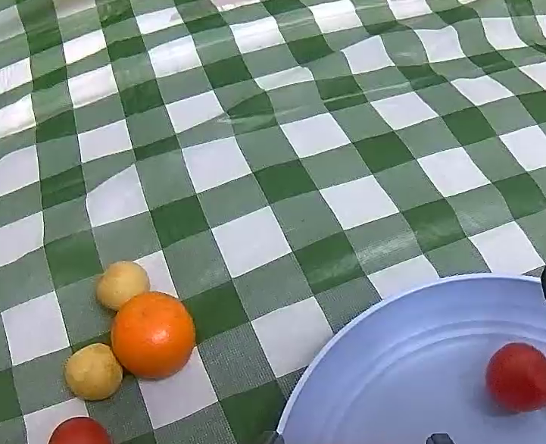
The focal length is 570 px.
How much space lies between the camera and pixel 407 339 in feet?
0.795

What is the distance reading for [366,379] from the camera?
234mm

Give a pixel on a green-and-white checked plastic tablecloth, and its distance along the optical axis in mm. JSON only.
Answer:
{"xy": [373, 68], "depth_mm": 374}

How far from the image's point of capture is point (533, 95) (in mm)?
358

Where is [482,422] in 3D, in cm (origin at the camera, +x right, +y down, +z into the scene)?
(9.0, 8.6, 22.2)

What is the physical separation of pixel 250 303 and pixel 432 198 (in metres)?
0.117

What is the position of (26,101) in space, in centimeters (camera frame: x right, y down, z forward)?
(-18.0, -9.1, 37.8)

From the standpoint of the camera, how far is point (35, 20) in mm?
409

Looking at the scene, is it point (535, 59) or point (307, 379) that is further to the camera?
point (535, 59)

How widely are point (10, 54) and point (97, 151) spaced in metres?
0.161

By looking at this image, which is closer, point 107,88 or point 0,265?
point 0,265

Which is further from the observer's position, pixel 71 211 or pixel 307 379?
pixel 71 211

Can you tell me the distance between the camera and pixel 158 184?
0.319m

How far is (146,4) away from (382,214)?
28.3cm

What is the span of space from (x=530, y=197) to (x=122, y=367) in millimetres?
241

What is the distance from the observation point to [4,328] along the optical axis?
0.883 ft

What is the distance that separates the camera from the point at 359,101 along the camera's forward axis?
35.5 centimetres

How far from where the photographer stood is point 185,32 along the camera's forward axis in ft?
1.338

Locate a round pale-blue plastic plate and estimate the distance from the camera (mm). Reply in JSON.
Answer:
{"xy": [373, 334], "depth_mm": 236}
